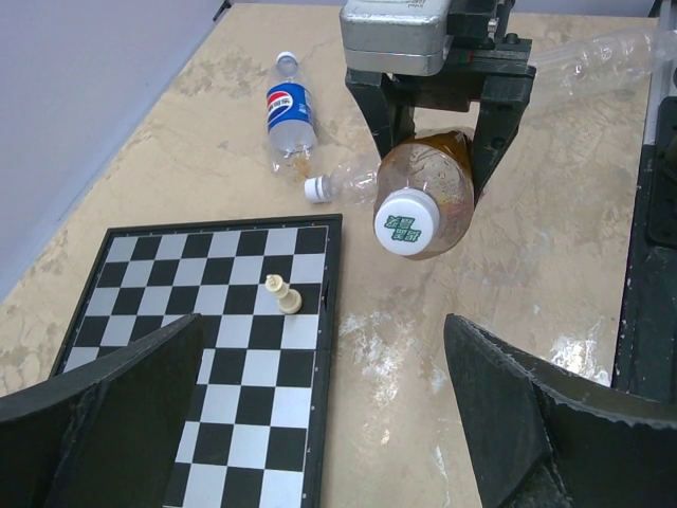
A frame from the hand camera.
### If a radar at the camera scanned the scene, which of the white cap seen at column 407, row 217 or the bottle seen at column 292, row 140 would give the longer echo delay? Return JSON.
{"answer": "the bottle"}

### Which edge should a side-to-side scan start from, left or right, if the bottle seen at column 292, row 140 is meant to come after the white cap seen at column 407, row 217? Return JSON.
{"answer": "right"}

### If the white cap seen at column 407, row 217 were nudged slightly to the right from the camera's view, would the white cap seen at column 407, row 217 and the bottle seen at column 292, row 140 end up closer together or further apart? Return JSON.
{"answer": "further apart"}

